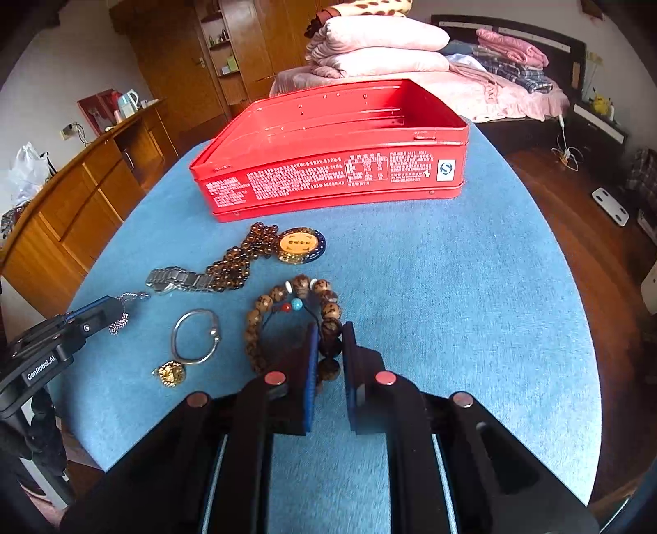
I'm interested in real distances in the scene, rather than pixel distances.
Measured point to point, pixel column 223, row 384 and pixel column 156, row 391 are 0.063 meters apart.
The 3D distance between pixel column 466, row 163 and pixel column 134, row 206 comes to 1.420 meters.
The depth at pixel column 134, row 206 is 1.004 meters.
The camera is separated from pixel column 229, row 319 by 0.166 meters.
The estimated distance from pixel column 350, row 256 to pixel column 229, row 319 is 0.097 meters.
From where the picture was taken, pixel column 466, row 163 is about 0.236 meters away.
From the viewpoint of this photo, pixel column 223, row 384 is 0.136 meters away.
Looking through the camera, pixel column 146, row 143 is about 1.332 meters away.
